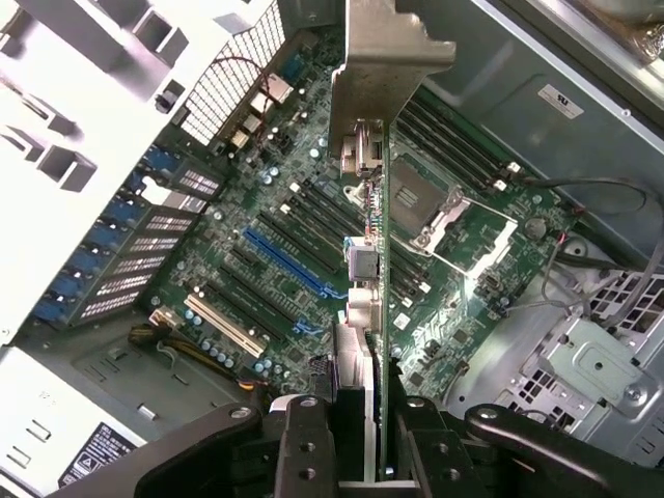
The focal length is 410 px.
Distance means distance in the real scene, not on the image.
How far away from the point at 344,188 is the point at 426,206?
7.8cm

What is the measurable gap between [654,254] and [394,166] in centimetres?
21.4

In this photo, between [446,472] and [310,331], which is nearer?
[446,472]

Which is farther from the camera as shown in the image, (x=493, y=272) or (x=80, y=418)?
(x=493, y=272)

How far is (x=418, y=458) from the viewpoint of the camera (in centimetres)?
8.2

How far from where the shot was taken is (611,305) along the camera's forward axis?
36.5cm

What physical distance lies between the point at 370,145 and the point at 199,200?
0.862 feet

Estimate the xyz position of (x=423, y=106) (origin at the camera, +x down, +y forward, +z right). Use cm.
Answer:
(-13.7, 37.6, 8.6)

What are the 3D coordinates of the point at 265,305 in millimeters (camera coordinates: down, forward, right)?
(48, 383, -62)

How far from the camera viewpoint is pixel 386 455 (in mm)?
113

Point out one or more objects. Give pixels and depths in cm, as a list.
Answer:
- CPU socket [415, 202]: 38.1 cm

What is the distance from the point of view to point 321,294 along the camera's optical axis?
37.3cm

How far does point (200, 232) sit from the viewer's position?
384 mm

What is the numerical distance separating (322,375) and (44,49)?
44.6 cm

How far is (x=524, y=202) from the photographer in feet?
1.260

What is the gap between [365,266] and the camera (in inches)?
5.28

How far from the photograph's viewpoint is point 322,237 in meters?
0.382

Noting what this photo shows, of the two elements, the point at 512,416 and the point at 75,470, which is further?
the point at 75,470
